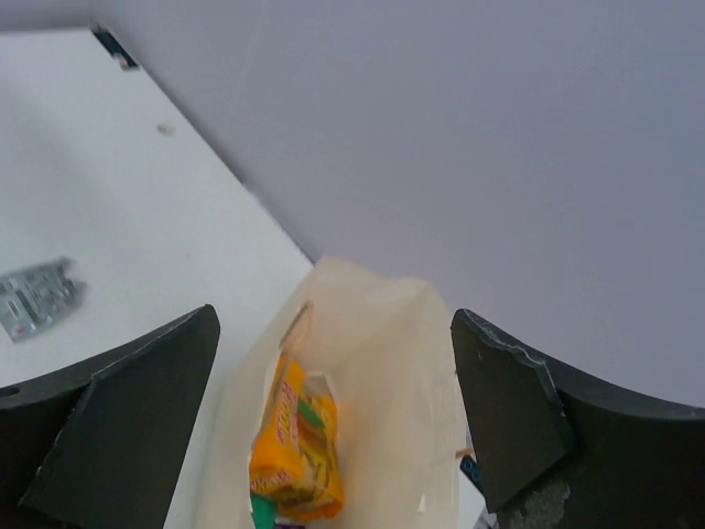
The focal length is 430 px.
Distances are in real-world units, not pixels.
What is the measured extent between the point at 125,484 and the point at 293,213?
0.677 metres

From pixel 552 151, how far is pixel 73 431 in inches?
19.13

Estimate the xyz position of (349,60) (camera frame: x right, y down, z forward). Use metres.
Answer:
(-0.004, -0.272, 0.553)

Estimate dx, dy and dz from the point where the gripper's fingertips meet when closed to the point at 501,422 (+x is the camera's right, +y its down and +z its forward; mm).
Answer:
(42, 20, -47)

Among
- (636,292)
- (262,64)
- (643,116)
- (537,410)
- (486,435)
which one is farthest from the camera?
(262,64)

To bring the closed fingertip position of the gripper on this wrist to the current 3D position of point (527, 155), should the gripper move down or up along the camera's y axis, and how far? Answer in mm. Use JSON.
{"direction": "up", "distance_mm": 143}

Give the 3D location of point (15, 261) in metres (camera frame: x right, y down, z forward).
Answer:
(-0.432, -0.012, 0.547)

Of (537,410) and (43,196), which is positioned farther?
(43,196)

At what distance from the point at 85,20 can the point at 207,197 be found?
0.476 m

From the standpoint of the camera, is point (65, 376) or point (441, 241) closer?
point (65, 376)

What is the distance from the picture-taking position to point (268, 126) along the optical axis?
69.6 cm

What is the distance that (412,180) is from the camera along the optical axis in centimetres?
57.4

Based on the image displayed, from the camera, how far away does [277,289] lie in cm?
70.3

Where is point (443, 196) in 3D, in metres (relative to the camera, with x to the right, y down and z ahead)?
(0.117, -0.096, 0.557)

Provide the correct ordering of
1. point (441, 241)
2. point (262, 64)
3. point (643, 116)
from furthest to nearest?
point (262, 64) > point (441, 241) > point (643, 116)

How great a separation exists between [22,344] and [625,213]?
68.7 centimetres

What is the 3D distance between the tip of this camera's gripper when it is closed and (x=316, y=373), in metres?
0.422

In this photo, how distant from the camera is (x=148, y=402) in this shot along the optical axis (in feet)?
0.326

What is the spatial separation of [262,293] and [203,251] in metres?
0.114

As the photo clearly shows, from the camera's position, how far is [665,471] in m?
0.053

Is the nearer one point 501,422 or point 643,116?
point 501,422

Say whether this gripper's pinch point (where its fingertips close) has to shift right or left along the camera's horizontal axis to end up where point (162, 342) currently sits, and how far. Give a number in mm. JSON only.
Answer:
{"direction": "left", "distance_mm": 42}

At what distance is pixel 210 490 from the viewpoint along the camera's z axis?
472mm

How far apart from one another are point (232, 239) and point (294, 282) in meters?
0.124

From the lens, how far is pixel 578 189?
0.454 meters

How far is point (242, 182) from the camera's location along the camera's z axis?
79.6 centimetres

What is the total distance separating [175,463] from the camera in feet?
0.378
